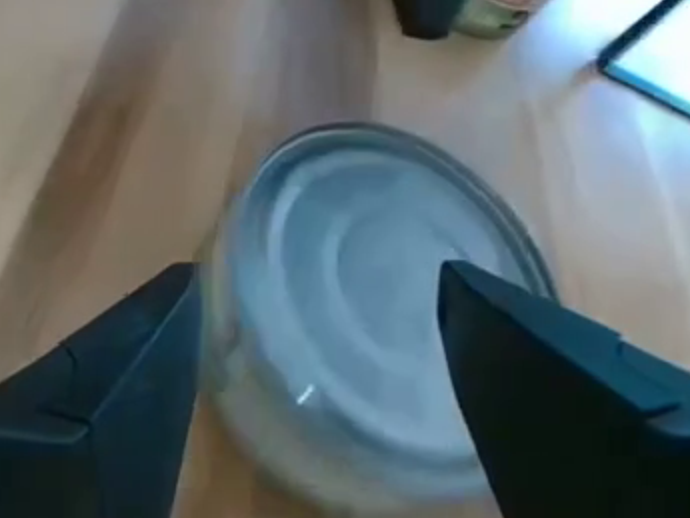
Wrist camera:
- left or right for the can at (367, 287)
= right
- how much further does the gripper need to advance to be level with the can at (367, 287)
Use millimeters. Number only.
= 26
